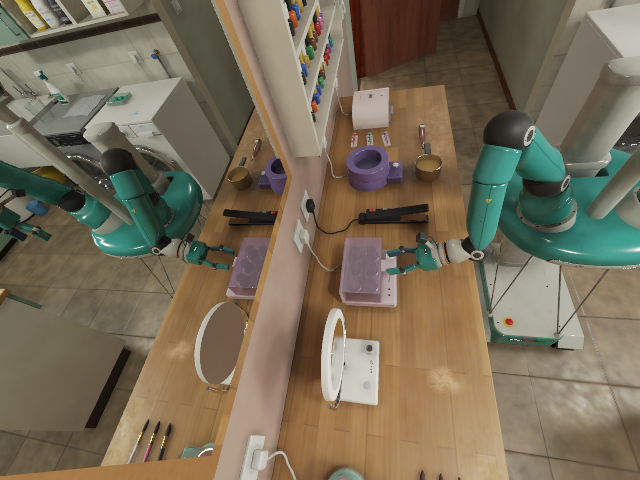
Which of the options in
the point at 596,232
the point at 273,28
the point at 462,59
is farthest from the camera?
the point at 462,59

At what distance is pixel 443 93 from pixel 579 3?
104.8cm

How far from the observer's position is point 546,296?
144.6cm

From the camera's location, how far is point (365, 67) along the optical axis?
10.594ft

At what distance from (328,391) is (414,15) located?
11.879ft

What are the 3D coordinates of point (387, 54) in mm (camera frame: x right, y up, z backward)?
(735, 2019, -3166)

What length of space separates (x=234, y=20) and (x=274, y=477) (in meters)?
1.06

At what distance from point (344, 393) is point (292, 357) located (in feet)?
0.64

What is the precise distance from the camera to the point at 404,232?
1.07 m

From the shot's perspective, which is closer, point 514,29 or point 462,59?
point 514,29

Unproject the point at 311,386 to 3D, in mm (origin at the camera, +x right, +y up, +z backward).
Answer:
(-25, -426, -847)

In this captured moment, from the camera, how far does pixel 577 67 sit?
1709 millimetres

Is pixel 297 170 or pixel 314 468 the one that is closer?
pixel 314 468

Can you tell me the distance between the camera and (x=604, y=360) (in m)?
1.43

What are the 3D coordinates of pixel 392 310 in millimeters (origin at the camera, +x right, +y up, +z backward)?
(229, -223, -920)

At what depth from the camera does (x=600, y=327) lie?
4.965ft

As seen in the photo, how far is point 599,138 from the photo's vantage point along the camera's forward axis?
90.4cm

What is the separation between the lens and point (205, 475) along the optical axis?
461 mm

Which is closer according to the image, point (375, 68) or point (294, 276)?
point (294, 276)

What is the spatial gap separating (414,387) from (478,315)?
0.934ft

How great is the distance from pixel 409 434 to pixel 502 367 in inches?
41.88

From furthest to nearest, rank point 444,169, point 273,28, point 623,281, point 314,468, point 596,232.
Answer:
point 623,281, point 444,169, point 596,232, point 314,468, point 273,28

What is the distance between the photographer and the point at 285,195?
798 mm
